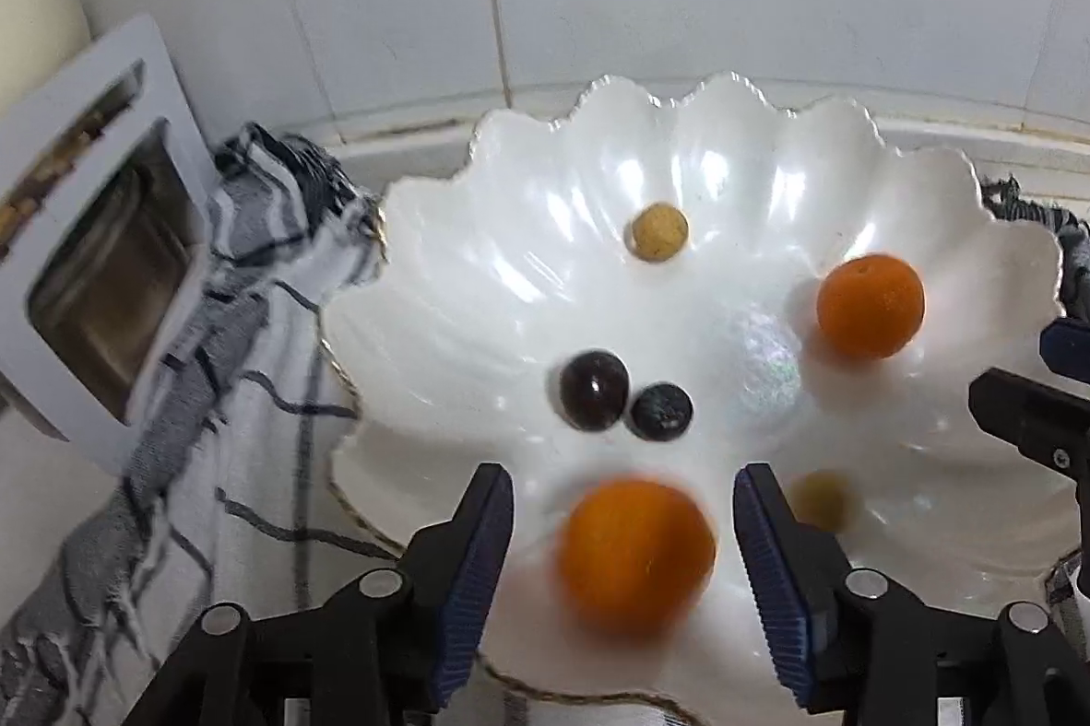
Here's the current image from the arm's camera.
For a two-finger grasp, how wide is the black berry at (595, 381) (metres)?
0.025
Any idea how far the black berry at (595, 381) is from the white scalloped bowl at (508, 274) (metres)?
0.069
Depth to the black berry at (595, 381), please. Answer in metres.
0.200
